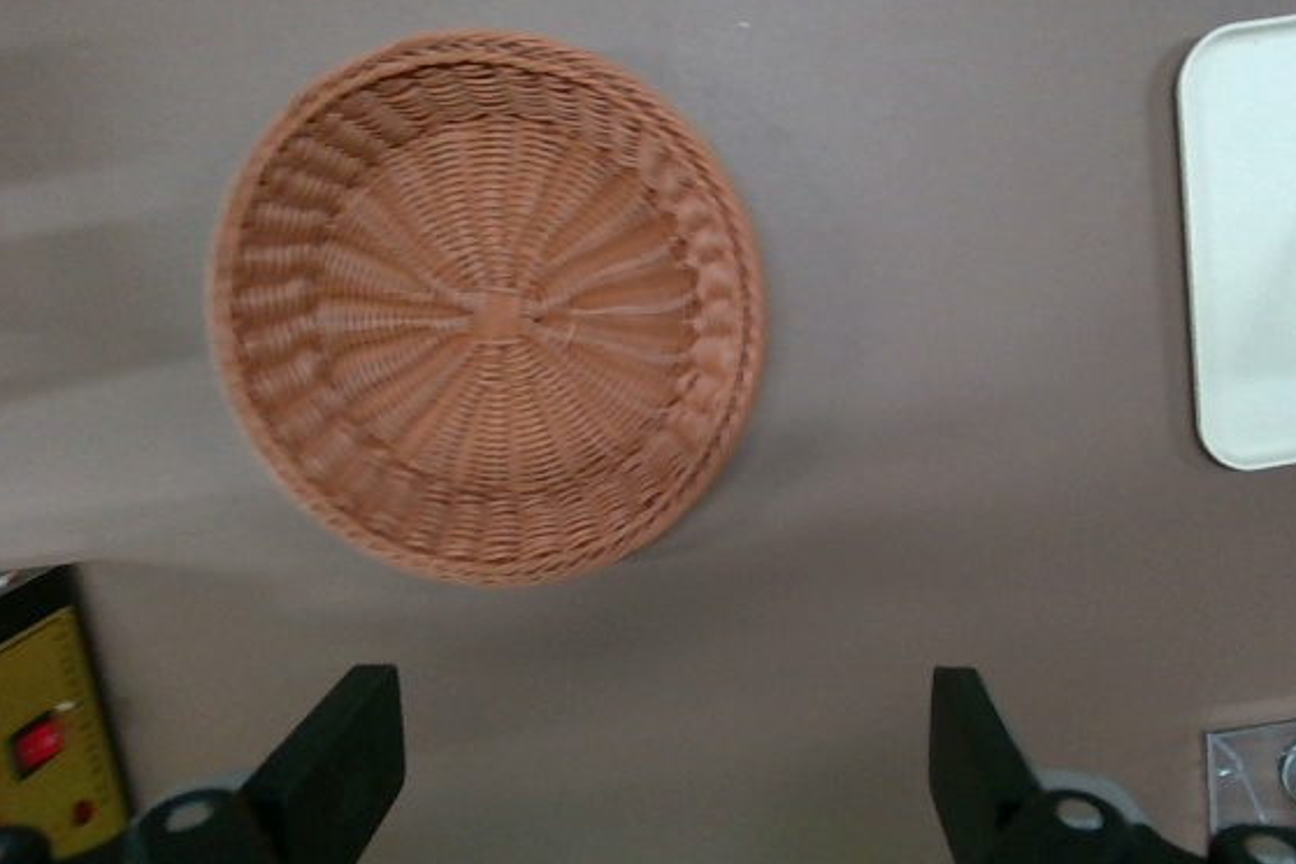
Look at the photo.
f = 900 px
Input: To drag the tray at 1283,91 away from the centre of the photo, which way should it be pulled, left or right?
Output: right
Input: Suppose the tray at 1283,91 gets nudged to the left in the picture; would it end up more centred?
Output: yes
